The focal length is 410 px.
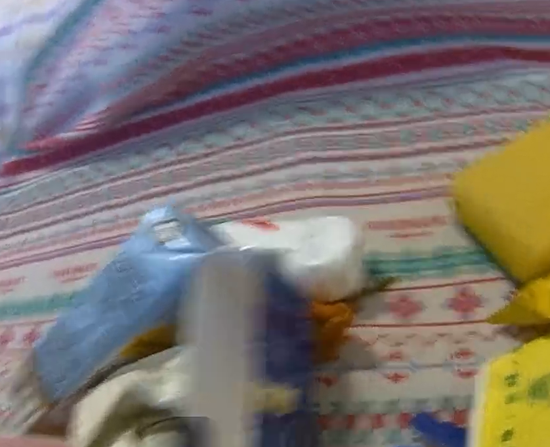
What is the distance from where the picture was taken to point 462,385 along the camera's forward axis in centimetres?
16.4

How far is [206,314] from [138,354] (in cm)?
5.2

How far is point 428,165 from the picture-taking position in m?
0.25

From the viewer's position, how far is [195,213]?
28.5cm

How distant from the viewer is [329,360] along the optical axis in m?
0.19

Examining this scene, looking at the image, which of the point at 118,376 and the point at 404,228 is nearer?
the point at 118,376

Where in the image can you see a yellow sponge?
(549, 192)

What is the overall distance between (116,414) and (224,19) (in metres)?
0.24

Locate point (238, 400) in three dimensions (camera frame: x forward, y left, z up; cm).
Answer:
(11.2, 1.0, -5.0)

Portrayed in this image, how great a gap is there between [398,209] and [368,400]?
111mm

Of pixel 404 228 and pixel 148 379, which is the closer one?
pixel 148 379

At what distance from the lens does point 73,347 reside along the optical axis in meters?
0.16

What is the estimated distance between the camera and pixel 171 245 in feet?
0.54

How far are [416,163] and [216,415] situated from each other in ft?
0.66

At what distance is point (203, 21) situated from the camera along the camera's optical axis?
0.26 m

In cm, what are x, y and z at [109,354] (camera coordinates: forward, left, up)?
(15.9, 6.7, -5.2)

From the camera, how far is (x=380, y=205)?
0.797ft
